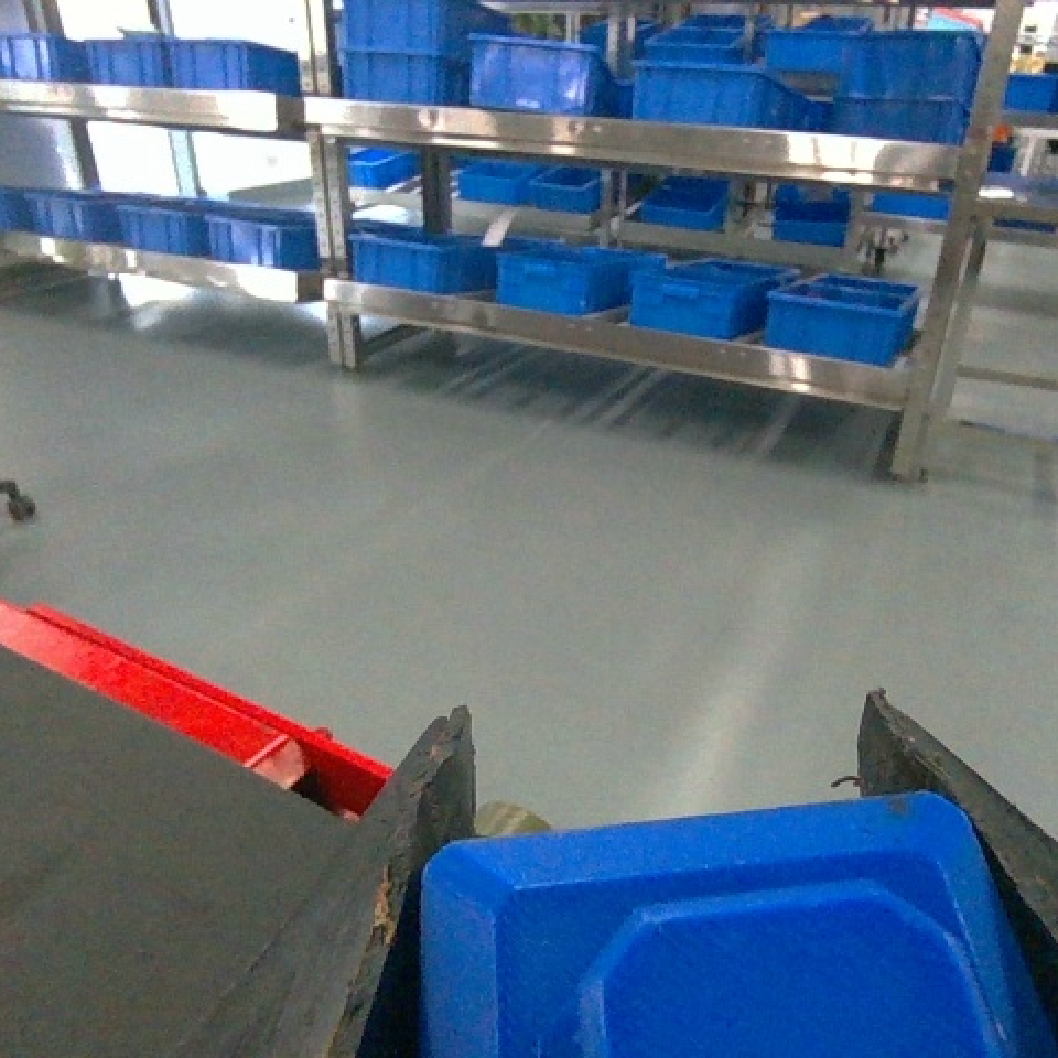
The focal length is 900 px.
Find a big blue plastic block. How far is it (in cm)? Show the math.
Position in the image: (578, 937)
Endpoints: (424, 925), (1008, 925)
Size in pixels = 1008 - 424 = 584 px
Physical size ≈ 4.4 cm
Distance = focal length × physical size / size in pixels = 900 × 4.4 / 584 = 6.8 cm
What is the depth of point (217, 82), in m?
2.79
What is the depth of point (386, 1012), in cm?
6.1
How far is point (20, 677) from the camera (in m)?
0.49
